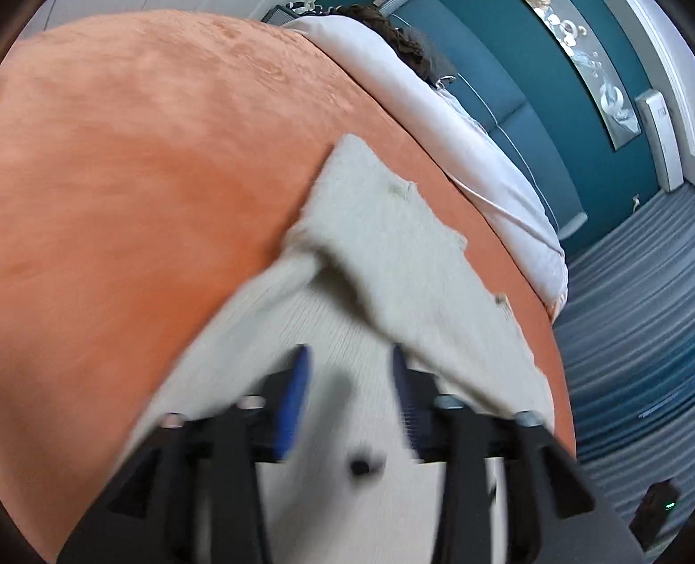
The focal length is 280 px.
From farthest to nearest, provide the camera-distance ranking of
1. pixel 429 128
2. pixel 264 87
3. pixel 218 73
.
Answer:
pixel 429 128, pixel 264 87, pixel 218 73

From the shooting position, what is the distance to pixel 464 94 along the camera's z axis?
1126 millimetres

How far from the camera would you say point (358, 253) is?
16.7cm

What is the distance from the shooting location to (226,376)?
9.2cm

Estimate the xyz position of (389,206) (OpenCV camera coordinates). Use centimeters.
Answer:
(3.8, -6.9, 24.1)

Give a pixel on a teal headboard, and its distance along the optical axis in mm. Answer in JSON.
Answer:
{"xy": [498, 92], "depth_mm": 1095}

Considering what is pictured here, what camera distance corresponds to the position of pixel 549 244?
1.013 m

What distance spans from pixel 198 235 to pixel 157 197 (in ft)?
0.100

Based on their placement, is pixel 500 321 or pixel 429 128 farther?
pixel 429 128

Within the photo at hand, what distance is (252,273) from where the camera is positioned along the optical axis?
0.131 metres

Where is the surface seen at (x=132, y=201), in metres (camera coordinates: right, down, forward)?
(-0.101, -0.037, 0.095)

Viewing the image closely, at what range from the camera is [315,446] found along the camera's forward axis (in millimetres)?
99

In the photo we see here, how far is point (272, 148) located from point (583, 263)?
2.391 meters

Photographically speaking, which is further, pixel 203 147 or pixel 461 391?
pixel 461 391

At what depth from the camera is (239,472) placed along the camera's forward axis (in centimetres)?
4.8

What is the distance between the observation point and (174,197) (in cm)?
11.4

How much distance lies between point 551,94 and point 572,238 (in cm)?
111.6

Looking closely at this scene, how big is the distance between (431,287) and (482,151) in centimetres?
70.4
